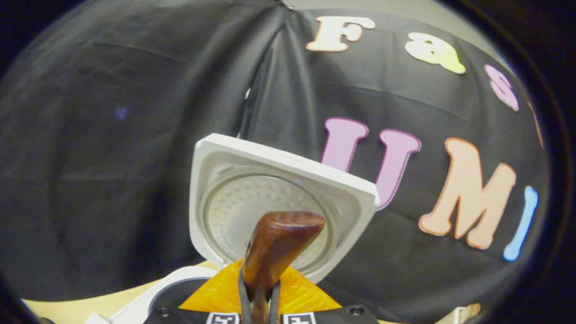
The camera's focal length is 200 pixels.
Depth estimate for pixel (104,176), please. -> Looks like 364 millimetres.
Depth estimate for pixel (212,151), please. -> Looks like 192 millimetres.
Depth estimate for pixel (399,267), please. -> Looks like 439 millimetres.
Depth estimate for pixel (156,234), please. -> Looks like 516 millimetres.
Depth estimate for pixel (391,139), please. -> Looks like 510 millimetres.
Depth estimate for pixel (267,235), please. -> Looks like 77 millimetres.
